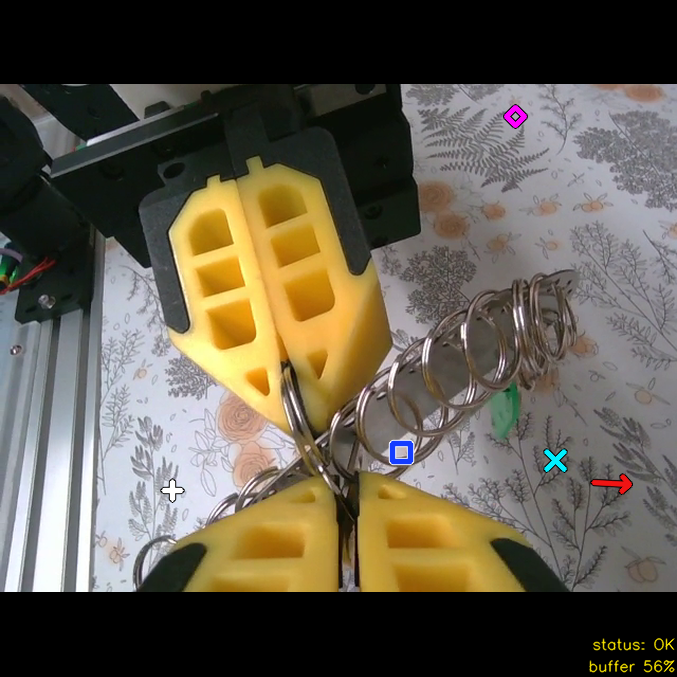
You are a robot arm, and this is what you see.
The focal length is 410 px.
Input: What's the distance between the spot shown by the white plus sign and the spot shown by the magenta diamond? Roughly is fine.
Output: approximately 461 millimetres
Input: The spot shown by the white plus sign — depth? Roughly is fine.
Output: approximately 279 millimetres
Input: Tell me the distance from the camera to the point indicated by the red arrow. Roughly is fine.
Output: approximately 233 millimetres
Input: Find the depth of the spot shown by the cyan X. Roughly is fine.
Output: approximately 247 millimetres
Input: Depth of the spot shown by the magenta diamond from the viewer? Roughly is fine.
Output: approximately 416 millimetres
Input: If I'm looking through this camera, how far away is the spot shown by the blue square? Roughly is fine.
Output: approximately 262 millimetres
